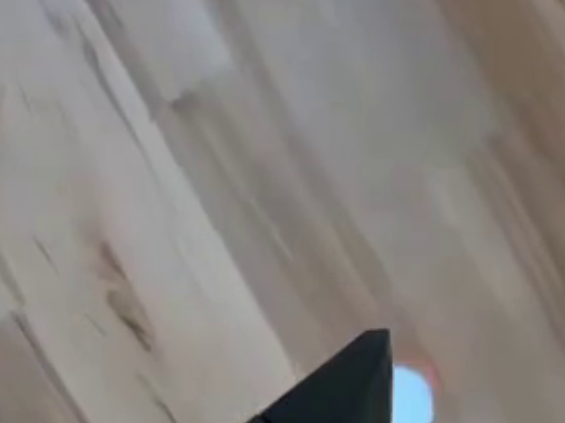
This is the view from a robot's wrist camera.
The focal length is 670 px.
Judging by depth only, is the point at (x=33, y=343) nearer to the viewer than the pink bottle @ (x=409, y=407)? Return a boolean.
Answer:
false
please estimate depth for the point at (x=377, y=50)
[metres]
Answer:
0.289 m
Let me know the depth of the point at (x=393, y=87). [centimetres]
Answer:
28.5 cm
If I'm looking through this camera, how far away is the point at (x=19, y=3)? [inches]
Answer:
13.4 in
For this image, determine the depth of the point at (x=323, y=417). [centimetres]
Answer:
7.4 cm
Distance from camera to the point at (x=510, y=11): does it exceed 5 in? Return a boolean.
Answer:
true
